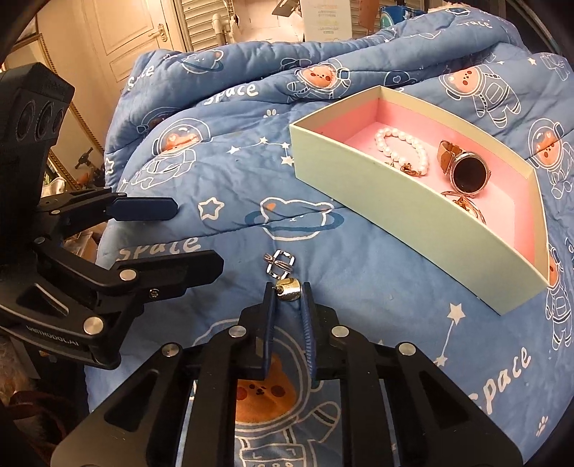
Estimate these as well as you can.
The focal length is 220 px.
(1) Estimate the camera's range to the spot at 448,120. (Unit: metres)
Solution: 0.158
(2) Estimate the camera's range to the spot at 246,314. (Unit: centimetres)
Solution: 9.5
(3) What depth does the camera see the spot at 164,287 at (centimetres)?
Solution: 7.7
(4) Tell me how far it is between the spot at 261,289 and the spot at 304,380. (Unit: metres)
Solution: 0.056
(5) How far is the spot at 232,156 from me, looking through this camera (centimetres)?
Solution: 19.2
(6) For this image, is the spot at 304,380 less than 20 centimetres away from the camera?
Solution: Yep
